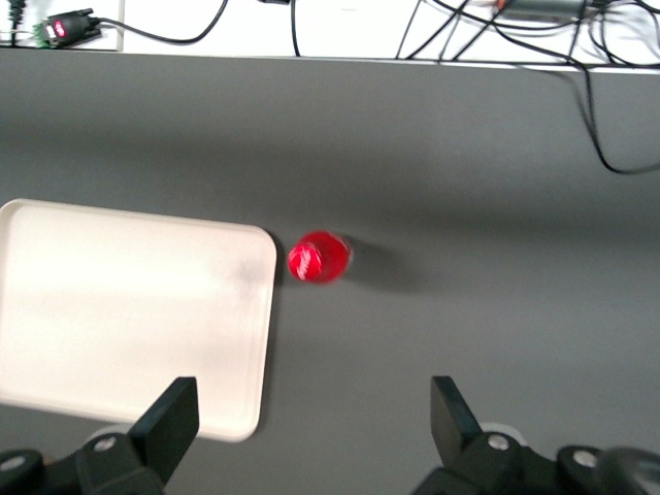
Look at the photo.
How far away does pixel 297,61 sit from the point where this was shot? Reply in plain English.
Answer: The z-distance from the camera to pixel 297,61 is 19.2 inches.
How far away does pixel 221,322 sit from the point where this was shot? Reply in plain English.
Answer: The z-distance from the camera to pixel 221,322 is 19.6 inches.
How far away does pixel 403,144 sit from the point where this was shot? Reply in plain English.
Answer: The z-distance from the camera to pixel 403,144 is 18.9 inches.
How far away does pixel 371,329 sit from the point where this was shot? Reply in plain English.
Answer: The z-distance from the camera to pixel 371,329 is 19.1 inches.
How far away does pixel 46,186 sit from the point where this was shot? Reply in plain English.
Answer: The z-distance from the camera to pixel 46,186 is 20.3 inches.
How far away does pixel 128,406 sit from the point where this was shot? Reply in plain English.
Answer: The z-distance from the camera to pixel 128,406 is 20.0 inches.
